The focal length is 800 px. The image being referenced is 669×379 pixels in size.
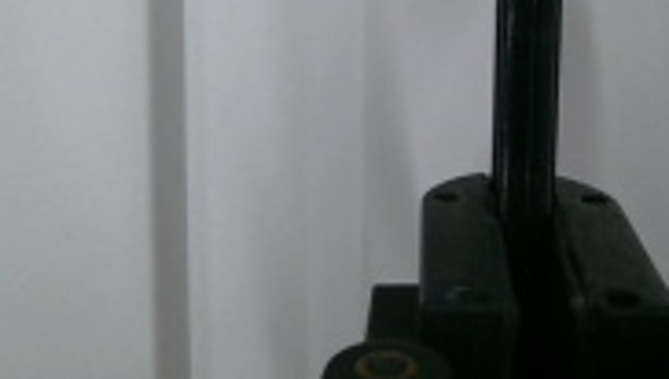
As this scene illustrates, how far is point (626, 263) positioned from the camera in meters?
0.08

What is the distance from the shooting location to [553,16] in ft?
0.28

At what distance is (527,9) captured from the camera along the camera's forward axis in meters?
0.09

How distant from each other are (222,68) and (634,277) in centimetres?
8.5

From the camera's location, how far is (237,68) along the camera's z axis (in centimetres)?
14.1

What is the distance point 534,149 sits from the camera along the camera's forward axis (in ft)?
0.29

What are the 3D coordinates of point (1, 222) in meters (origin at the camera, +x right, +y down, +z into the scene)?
(-0.056, 0.006, 0.144)

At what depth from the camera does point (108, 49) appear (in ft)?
0.45

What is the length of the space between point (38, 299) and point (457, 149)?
0.08m

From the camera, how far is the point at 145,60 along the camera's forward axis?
0.457ft

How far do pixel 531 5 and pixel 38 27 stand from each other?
3.39 inches

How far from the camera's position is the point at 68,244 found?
14.7cm

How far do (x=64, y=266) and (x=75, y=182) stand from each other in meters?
0.02

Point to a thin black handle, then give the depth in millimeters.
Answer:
[527,16], 86 millimeters

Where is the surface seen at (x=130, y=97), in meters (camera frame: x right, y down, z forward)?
(-0.034, -0.016, 0.141)
